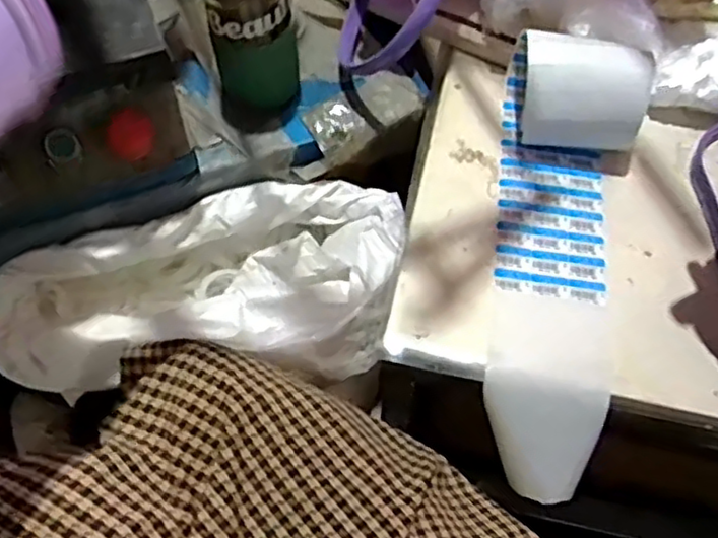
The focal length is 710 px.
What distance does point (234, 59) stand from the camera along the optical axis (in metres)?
0.745

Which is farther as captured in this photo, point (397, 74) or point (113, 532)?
point (397, 74)

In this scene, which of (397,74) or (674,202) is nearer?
(674,202)

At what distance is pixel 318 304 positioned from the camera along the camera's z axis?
691 millimetres

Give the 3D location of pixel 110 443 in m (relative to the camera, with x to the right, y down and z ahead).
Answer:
(-0.203, 0.142, 0.581)

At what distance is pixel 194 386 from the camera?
0.603 metres

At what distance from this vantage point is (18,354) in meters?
0.711

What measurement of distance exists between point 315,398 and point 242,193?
0.257 m

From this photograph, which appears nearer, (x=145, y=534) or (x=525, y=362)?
(x=145, y=534)

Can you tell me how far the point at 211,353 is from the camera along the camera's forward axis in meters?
0.625

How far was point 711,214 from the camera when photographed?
73.2 centimetres

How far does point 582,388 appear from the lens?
0.617 m

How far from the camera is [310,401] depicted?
61.9 centimetres

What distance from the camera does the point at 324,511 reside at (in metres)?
0.563

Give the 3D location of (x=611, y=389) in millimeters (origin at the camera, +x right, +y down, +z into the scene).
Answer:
(224, 107, 618)

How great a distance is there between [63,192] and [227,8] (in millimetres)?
238

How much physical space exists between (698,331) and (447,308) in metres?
0.237

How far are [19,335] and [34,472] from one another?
22.4 cm

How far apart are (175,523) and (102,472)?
6.8cm

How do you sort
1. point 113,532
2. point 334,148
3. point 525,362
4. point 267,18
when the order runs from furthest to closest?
point 334,148 > point 267,18 > point 525,362 > point 113,532

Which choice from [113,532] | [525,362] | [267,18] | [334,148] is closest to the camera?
[113,532]

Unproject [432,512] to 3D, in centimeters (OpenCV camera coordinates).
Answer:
(6.1, 20.3, 58.5)

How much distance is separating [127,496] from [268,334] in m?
0.204
